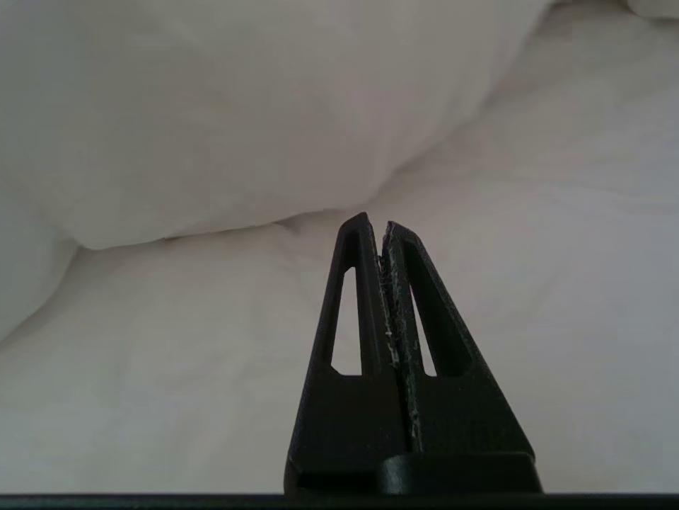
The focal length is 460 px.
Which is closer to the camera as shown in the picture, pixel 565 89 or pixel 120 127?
pixel 120 127

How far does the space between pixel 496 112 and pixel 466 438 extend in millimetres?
268

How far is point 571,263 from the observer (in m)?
0.237

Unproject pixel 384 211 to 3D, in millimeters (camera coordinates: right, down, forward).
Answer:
(25, -24, 256)

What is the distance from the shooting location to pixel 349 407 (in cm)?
7.7

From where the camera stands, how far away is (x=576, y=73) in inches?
12.33

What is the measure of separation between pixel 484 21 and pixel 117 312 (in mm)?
217

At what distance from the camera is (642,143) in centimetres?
28.1

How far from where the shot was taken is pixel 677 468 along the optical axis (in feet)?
0.607

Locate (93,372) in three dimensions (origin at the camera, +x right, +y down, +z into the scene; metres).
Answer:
(-0.113, 0.054, 0.209)

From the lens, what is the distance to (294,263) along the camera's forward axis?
239 millimetres

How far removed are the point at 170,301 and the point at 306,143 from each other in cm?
10.4

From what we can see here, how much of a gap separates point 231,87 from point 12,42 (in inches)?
2.63

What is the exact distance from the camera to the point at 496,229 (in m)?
0.249

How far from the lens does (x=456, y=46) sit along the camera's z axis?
7.80 inches

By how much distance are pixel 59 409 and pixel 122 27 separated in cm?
16.0

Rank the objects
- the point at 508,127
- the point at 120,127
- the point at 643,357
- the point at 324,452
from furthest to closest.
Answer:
the point at 508,127, the point at 643,357, the point at 120,127, the point at 324,452

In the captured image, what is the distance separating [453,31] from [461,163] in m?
0.093

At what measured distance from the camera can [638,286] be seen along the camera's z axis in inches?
9.04

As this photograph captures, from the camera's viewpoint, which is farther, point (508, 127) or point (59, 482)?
point (508, 127)

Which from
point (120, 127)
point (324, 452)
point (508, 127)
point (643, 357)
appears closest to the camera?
point (324, 452)

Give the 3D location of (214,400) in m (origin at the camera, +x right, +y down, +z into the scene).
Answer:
(-0.055, 0.065, 0.204)

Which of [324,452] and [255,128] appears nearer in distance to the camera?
[324,452]
